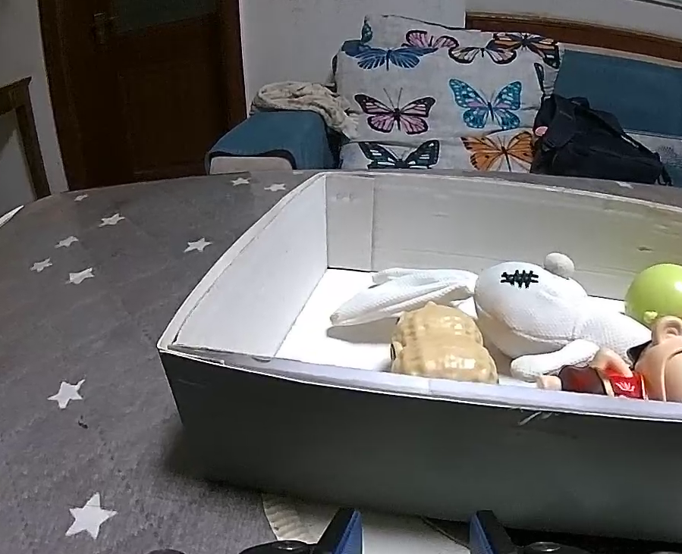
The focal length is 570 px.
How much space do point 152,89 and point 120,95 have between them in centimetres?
16.9

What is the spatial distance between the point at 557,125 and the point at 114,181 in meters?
1.889

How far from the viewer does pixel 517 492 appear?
17.5 centimetres

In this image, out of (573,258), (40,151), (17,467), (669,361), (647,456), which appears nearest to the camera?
(647,456)

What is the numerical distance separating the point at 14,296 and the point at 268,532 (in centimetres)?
33.0

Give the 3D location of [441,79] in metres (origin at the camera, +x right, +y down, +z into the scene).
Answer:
(0.266, -0.575, 1.532)

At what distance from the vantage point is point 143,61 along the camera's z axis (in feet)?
7.104

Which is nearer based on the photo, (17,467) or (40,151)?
(17,467)

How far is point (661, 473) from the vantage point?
15.4 centimetres

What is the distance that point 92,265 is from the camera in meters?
0.438

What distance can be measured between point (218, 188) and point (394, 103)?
3.570 ft

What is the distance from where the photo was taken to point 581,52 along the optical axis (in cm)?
163.2

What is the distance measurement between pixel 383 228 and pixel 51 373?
0.223 metres

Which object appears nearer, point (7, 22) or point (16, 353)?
point (16, 353)

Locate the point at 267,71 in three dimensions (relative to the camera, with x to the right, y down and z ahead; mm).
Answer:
(-281, -757, 1965)

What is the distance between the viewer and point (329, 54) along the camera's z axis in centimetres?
190.9

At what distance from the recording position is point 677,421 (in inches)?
5.63

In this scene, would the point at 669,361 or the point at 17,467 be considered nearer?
the point at 669,361

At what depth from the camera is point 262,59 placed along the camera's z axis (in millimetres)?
1946

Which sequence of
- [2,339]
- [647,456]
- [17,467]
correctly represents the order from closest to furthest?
[647,456] < [17,467] < [2,339]

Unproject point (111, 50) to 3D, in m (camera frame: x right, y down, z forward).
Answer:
(-0.999, -1.008, 2.159)

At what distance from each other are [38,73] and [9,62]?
176 millimetres

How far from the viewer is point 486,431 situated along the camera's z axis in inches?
6.44
